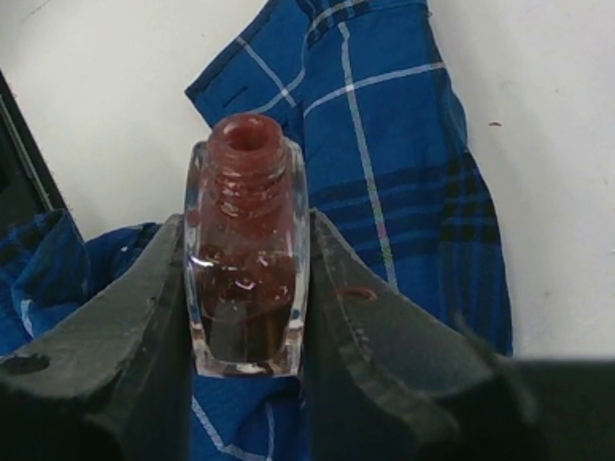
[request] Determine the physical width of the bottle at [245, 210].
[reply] 0.8 in.
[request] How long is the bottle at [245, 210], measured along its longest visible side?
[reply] 1.8 in.
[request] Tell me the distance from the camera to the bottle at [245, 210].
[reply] 4.4 in.
